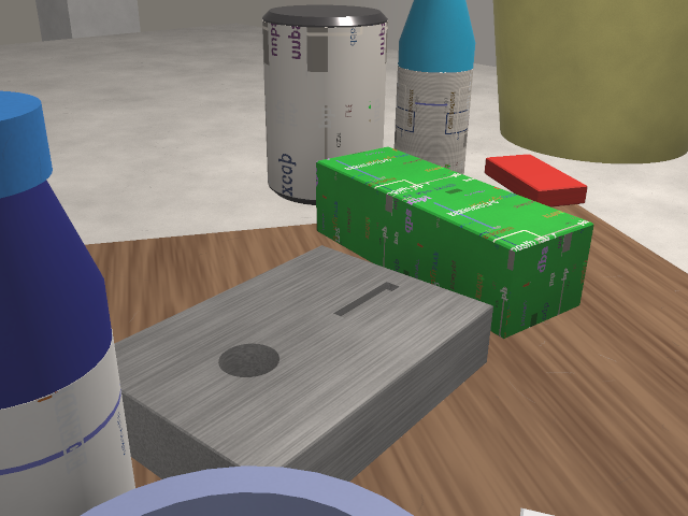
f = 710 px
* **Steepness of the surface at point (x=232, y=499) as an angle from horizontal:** 89°
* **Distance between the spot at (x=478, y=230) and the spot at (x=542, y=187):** 15 cm
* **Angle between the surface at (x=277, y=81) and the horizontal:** 90°
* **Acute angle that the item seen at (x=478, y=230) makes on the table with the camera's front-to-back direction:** 36°
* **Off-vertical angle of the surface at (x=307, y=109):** 0°
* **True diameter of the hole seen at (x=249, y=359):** 2 cm
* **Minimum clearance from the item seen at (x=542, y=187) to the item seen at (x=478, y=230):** 8 cm
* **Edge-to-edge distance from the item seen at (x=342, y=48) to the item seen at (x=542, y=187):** 8 cm
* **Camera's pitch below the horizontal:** 25°
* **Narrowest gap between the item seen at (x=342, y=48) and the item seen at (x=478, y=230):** 2 cm
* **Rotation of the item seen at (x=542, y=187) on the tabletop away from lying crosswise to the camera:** 73°
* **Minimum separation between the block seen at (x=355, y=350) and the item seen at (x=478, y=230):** 2 cm
